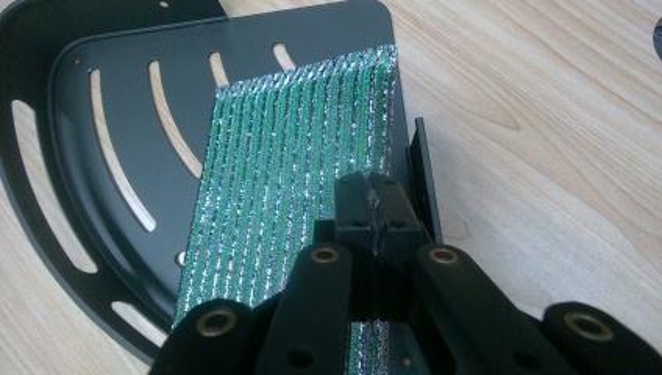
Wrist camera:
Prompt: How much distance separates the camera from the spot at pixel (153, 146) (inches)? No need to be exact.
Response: 8 inches

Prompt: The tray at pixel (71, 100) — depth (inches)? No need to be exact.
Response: 8 inches

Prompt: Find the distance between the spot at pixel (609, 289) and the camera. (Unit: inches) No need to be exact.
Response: 6 inches

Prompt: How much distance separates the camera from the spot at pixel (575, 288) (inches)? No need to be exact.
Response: 6 inches

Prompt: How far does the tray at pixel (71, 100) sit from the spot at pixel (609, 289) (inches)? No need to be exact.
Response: 13 inches

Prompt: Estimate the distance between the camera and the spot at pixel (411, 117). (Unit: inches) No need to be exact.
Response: 7 inches

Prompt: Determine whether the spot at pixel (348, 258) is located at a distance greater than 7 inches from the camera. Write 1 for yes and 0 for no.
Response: 0

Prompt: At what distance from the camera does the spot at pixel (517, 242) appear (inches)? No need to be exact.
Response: 7 inches

